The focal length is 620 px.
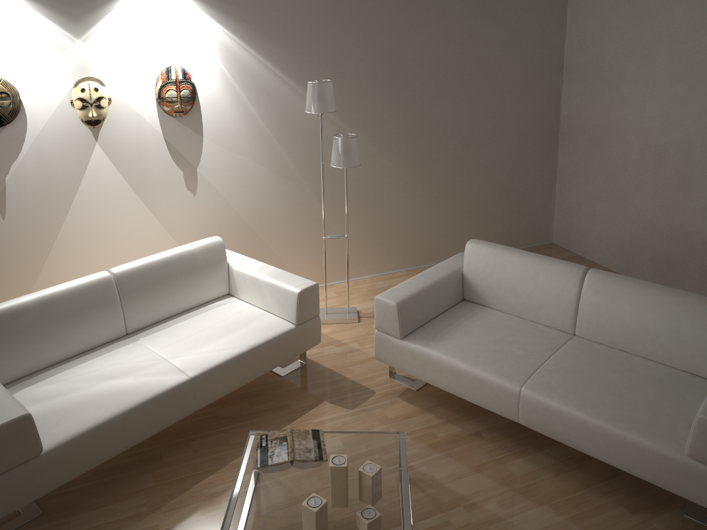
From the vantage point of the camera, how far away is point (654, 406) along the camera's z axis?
2.83m

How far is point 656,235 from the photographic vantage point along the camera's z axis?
4.72 meters

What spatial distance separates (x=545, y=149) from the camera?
17.8 feet

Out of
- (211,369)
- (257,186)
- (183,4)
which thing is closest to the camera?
(211,369)

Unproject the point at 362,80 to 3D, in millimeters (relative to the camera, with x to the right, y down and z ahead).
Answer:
(67, -1374, 4530)

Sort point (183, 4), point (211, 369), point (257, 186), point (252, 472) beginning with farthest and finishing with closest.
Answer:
1. point (257, 186)
2. point (183, 4)
3. point (211, 369)
4. point (252, 472)

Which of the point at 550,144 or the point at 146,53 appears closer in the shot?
the point at 146,53

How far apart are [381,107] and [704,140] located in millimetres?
2261

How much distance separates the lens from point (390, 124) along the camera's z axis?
15.6ft

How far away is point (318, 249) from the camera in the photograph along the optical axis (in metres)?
4.88

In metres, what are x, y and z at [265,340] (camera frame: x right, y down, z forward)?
(-0.47, 0.40, 3.45)

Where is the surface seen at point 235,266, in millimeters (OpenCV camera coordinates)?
(-728, 5, 3898)

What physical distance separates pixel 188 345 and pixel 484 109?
308 cm

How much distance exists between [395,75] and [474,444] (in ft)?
8.88

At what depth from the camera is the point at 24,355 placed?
3090mm

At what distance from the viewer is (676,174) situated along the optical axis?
4436 mm

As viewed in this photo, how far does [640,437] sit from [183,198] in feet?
10.1

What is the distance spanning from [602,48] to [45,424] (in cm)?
454

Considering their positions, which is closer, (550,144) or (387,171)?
(387,171)

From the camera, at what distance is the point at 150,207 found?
4.25 metres

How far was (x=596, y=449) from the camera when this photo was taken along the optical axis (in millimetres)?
2825

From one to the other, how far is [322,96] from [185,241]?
1.47m

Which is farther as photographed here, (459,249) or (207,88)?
(459,249)
